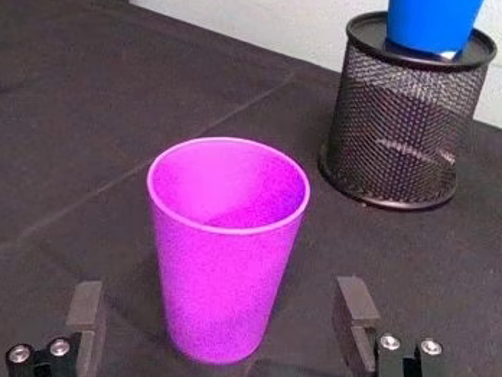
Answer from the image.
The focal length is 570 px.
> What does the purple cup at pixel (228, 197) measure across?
Maybe 2.1 in.
